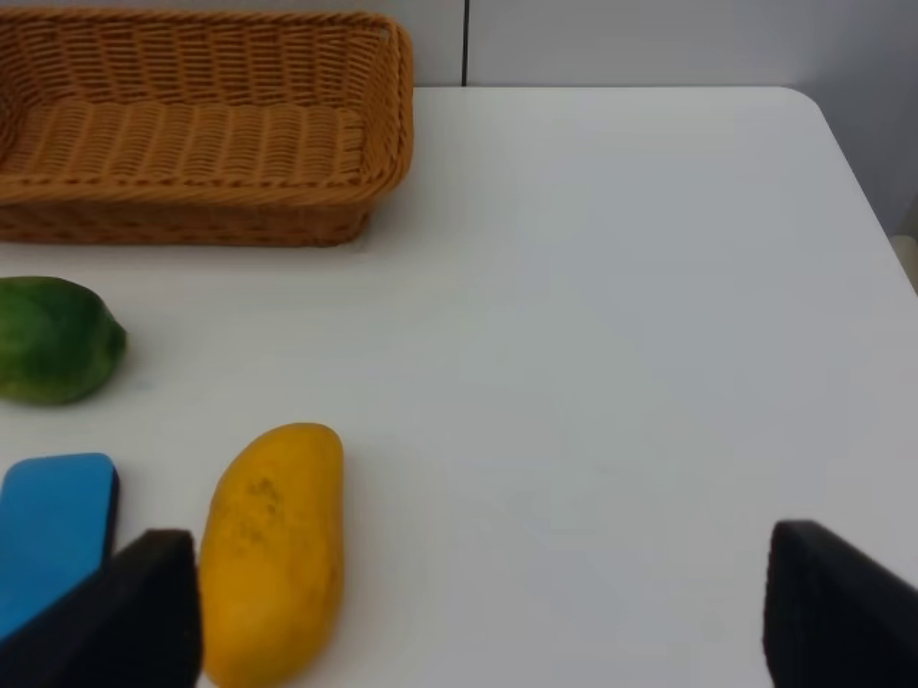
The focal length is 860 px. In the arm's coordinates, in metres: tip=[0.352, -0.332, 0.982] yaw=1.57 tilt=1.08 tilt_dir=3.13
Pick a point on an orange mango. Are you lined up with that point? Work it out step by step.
Orange mango: at (273, 552)
Spot straight below the gripper: below the picture
Error right in the picture ≈ -0.075 m
Error up in the picture ≈ 0.107 m
Picture right, in the arm's axes = (cos(yaw), sin(yaw)) = (cos(1.57), sin(1.57)) = (0.001, 1.000)
Picture up, in the arm's axes = (-sin(yaw), cos(yaw)) = (-1.000, 0.001)
Move = error right * picture right + error up * picture up = -0.075 * (0.001, 1.000) + 0.107 * (-1.000, 0.001) = (-0.107, -0.075) m
Goal = tip + move = (0.352, -0.332) + (-0.107, -0.075) = (0.245, -0.407) m
Distance to move = sqrt((-0.107)^2 + (-0.075)^2) = 0.131 m
Lined up (within 0.02 m)? 0.131 >= 0.02, so no
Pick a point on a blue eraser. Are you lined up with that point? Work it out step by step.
Blue eraser: at (49, 531)
Spot straight below the gripper: below the picture
Error right in the picture ≈ -0.183 m
Error up in the picture ≈ 0.135 m
Picture right, in the arm's axes = (cos(yaw), sin(yaw)) = (cos(1.57), sin(1.57)) = (0.001, 1.000)
Picture up, in the arm's axes = (-sin(yaw), cos(yaw)) = (-1.000, 0.001)
Move = error right * picture right + error up * picture up = -0.183 * (0.001, 1.000) + 0.135 * (-1.000, 0.001) = (-0.135, -0.183) m
Goal = tip + move = (0.352, -0.332) + (-0.135, -0.183) = (0.217, -0.515) m
Distance to move = sqrt((-0.135)^2 + (-0.183)^2) = 0.227 m
Lined up (within 0.02 m)? 0.227 >= 0.02, so no
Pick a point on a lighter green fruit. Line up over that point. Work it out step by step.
Lighter green fruit: at (55, 338)
Spot straight below the gripper: below the picture
Error right in the picture ≈ -0.194 m
Error up in the picture ≈ 0.221 m
Picture right, in the arm's axes = (cos(yaw), sin(yaw)) = (cos(1.57), sin(1.57)) = (0.001, 1.000)
Picture up, in the arm's axes = (-sin(yaw), cos(yaw)) = (-1.000, 0.001)
Move = error right * picture right + error up * picture up = -0.194 * (0.001, 1.000) + 0.221 * (-1.000, 0.001) = (-0.221, -0.194) m
Goal = tip + move = (0.352, -0.332) + (-0.221, -0.194) = (0.131, -0.526) m
Distance to move = sqrt((-0.221)^2 + (-0.194)^2) = 0.294 m
Lined up to begin with (within 0.02 m)? 0.294 >= 0.02, so no
